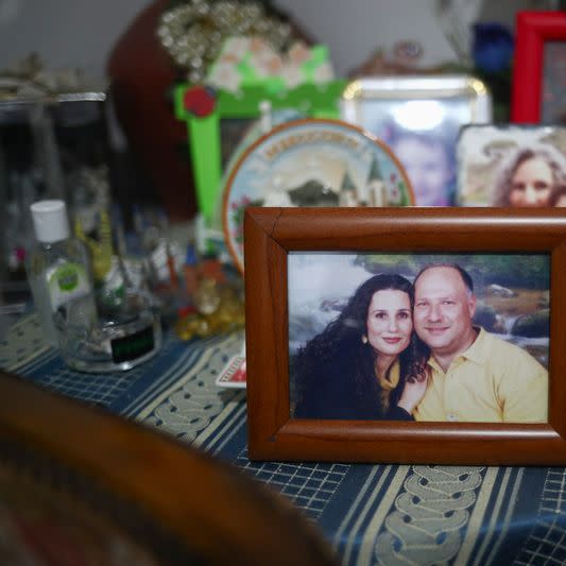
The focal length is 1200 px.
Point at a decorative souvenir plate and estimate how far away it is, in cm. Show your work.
Pixel: (311, 173)
Endpoints: (224, 190), (394, 158)
Apparent span = √((394 − 224)² + (190 − 158)²) = 173 px
Real span ≈ 11.9 cm
Distance from the camera = focal length × real span ÷ apparent span = 1200 × 11.9 ÷ 173 = 82.5 cm
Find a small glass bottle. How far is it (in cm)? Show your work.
Pixel: (58, 273)
Endpoints: (48, 201), (73, 364)
Apparent span = √((73 − 48)² + (364 − 201)²) = 165 px
Real span ≈ 11.1 cm
Distance from the camera = focal length × real span ÷ apparent span = 1200 × 11.1 ÷ 165 = 80.7 cm
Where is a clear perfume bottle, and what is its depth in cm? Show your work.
Pixel: (115, 313)
Endpoints: (110, 371), (121, 233)
Apparent span = √((121 − 110)² + (371 − 233)²) = 138 px
Real span ≈ 9.1 cm
Distance from the camera = focal length × real span ÷ apparent span = 1200 × 9.1 ÷ 138 = 79.1 cm
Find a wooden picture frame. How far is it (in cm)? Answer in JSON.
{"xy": [423, 237], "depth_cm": 66.4}
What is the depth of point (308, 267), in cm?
67.6
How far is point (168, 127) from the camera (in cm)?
93.1
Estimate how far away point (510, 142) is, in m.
0.812
